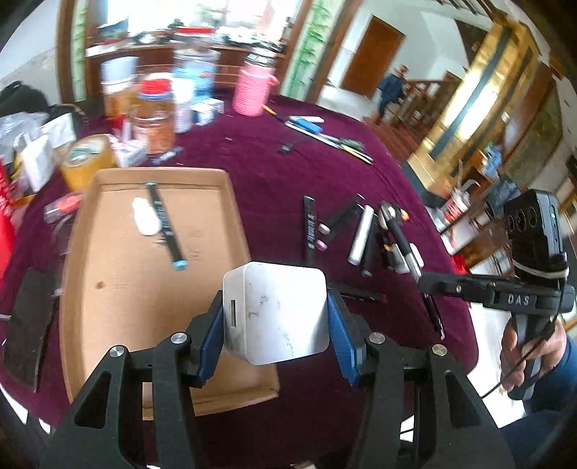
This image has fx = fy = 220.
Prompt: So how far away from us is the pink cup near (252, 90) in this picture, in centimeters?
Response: It's roughly 45 cm from the lens.

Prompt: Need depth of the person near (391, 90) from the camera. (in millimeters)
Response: I'd say 2283 mm.

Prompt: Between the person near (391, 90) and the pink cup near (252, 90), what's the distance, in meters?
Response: 2.97 m or so.

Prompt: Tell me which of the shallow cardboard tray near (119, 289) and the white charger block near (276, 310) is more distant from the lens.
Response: It's the shallow cardboard tray.

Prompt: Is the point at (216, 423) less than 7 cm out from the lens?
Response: Nope.

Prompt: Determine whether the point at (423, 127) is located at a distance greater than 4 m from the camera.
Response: Nope.

